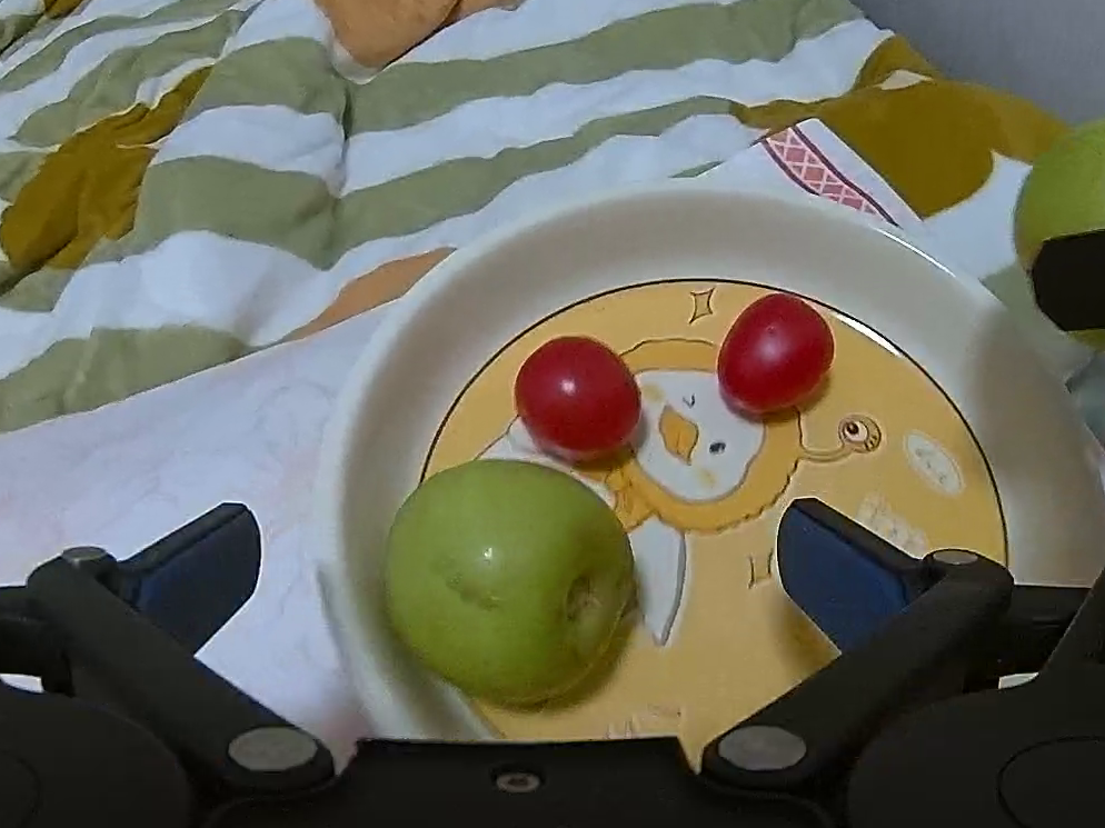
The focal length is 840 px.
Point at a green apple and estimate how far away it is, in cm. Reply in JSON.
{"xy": [507, 574], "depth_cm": 15.8}
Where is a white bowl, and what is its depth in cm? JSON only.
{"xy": [489, 292], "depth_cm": 23.5}
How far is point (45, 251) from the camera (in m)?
0.548
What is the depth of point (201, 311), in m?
0.464
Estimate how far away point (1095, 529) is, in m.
0.170
